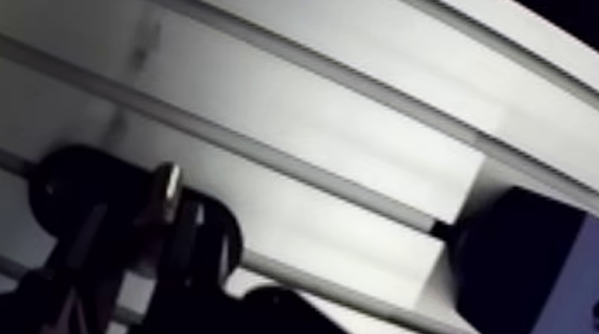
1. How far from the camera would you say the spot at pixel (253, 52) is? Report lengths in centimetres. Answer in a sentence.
The spot at pixel (253, 52) sits about 30.5 centimeters away.
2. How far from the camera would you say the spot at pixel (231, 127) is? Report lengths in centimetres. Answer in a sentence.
The spot at pixel (231, 127) sits about 30.8 centimeters away.
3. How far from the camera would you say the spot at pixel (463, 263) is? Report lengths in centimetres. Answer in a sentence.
The spot at pixel (463, 263) sits about 32.4 centimeters away.
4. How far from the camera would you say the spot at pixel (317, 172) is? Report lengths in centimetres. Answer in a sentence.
The spot at pixel (317, 172) sits about 32.6 centimeters away.
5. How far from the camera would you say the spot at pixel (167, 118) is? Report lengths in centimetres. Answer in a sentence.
The spot at pixel (167, 118) sits about 30.9 centimeters away.
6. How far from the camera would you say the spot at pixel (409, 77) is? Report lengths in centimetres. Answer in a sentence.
The spot at pixel (409, 77) sits about 31.9 centimeters away.
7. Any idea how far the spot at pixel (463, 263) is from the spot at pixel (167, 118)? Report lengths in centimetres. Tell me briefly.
roughly 16.2 centimeters
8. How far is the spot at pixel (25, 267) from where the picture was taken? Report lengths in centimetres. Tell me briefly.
Depth: 30.6 centimeters.
